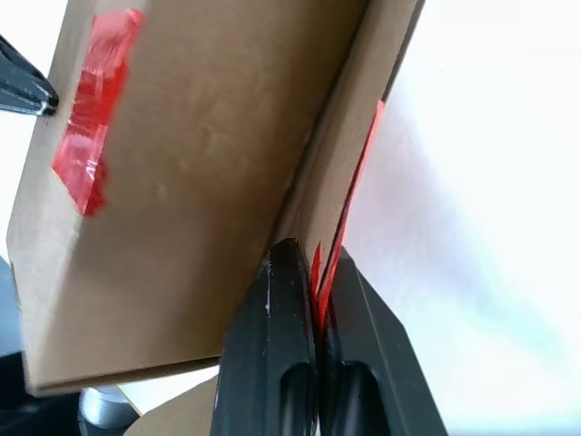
Checking the point at (123, 342) against the point at (398, 143), the farther from the camera turns out to be the point at (398, 143).
The point at (162, 137) lies at roughly 74 mm from the camera.
The photo places the point at (359, 281) at a depth of 69 mm.
